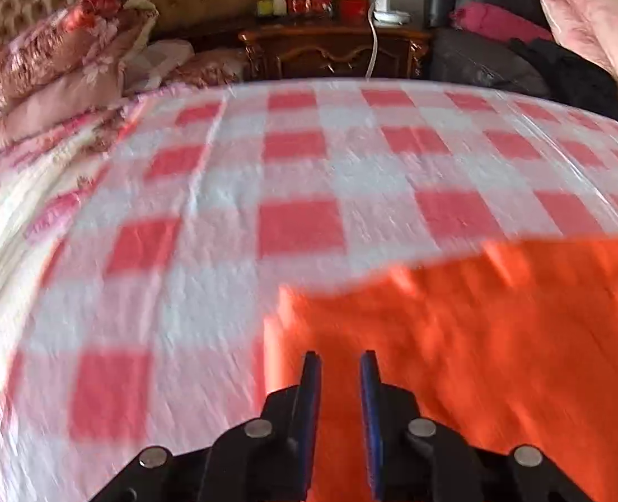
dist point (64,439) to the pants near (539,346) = 265 millimetres.
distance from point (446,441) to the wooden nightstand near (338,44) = 1068 millimetres.
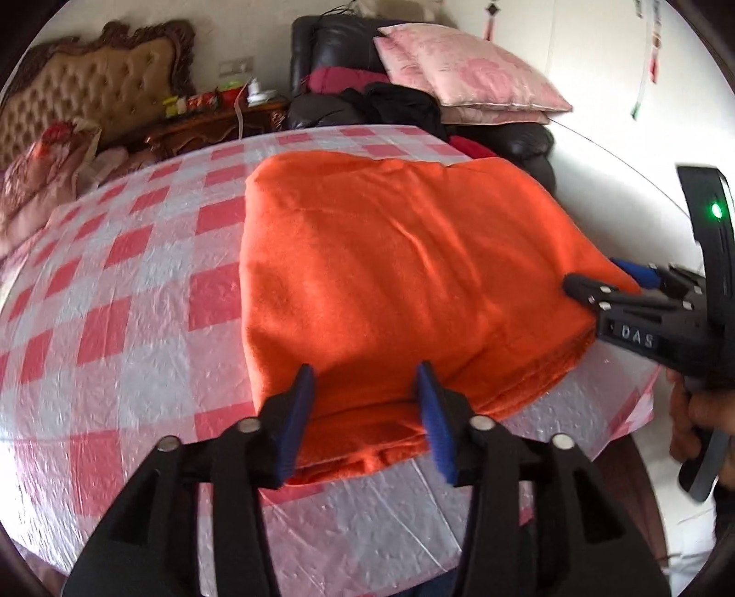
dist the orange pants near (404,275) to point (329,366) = 65 millimetres.
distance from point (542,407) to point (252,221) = 230 millimetres.
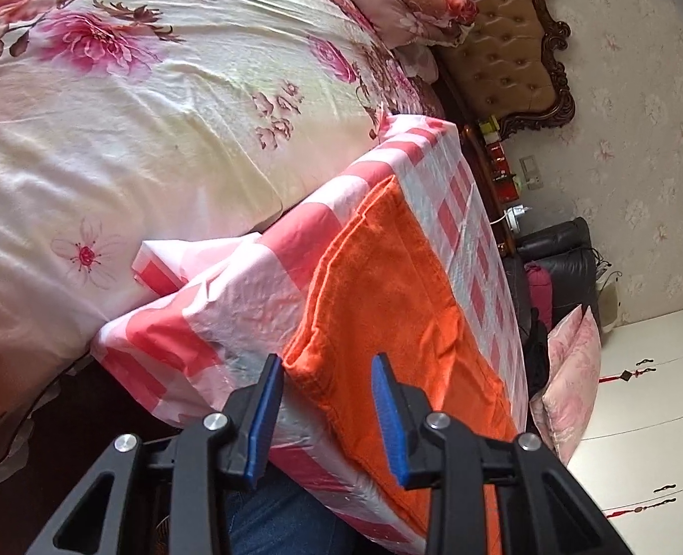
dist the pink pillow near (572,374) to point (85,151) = 1458 millimetres.
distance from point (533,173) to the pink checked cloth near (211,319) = 1729 millimetres.
